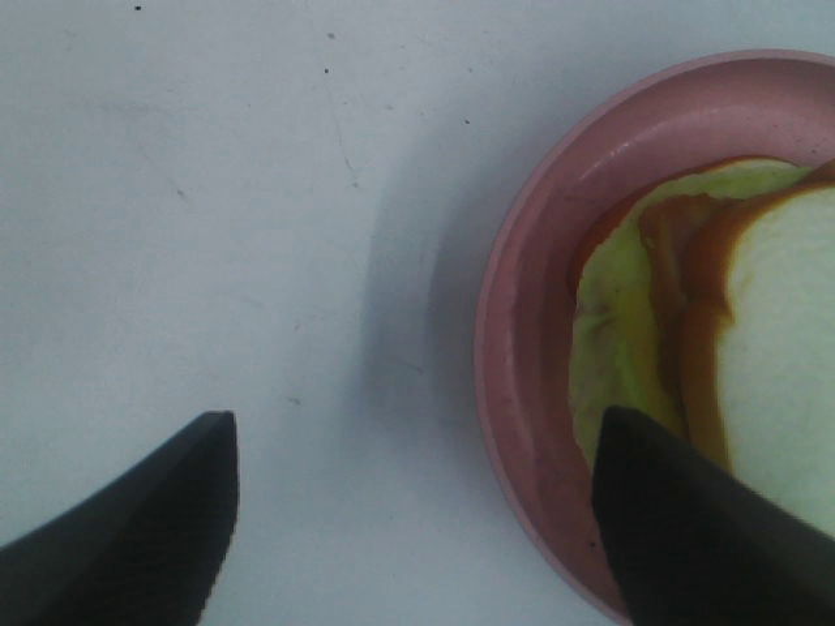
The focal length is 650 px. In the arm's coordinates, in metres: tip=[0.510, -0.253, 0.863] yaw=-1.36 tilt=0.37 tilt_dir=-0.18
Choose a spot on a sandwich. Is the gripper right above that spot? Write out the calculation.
Sandwich: pixel (731, 352)
Going straight down, the gripper lands at: (364, 367)
Gap right in the image ≈ 0.104 m
Gap up in the image ≈ 0.011 m
Image right, in the arm's axes = (cos(yaw), sin(yaw)) = (cos(-1.36), sin(-1.36)) = (0.209, -0.978)
Image up, in the arm's axes = (-sin(yaw), cos(yaw)) = (0.978, 0.209)
Move = gap right * image right + gap up * image up = 0.104 * (0.209, -0.978) + 0.011 * (0.978, 0.209) = (0.032, -0.099) m
New position = tip + move = (0.510, -0.253) + (0.032, -0.099) = (0.542, -0.352) m
Length of the move = sqrt(0.032^2 + (-0.099)^2) = 0.104 m
Lined up (within 0.02 m)? 0.104 >= 0.02, so no
